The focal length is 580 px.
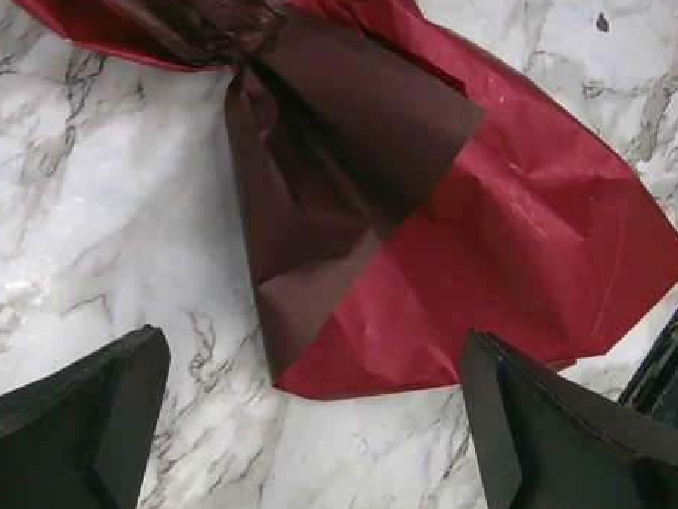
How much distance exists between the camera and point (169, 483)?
0.245 m

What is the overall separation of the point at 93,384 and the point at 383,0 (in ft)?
0.513

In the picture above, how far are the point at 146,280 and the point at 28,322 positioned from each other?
0.047 metres

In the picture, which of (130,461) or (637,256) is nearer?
(130,461)

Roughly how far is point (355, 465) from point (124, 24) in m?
0.209

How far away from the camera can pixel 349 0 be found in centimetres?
20.0

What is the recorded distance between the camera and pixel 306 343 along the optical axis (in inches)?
8.93

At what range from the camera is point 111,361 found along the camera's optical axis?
0.113 metres

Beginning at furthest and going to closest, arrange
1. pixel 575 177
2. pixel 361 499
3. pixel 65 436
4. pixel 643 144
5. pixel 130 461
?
pixel 643 144 > pixel 361 499 > pixel 575 177 > pixel 130 461 > pixel 65 436

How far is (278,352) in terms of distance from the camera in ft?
0.741

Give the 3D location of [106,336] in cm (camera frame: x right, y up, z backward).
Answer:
(-9.4, -3.3, -23.2)

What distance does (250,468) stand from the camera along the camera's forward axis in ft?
0.836

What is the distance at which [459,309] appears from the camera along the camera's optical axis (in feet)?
0.769

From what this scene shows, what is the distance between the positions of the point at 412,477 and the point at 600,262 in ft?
0.464

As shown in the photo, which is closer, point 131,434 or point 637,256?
point 131,434

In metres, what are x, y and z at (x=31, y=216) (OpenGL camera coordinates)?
(-0.118, 0.014, -0.221)

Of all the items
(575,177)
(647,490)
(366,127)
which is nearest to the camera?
(647,490)

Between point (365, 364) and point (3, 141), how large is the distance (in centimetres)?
16.5

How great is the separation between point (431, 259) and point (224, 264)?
0.087 meters

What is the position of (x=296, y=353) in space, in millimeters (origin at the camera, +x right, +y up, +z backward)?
(-17, -39, -226)

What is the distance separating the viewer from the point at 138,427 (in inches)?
4.97

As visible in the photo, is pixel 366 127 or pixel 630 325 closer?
pixel 366 127

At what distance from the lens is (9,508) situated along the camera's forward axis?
0.076 m
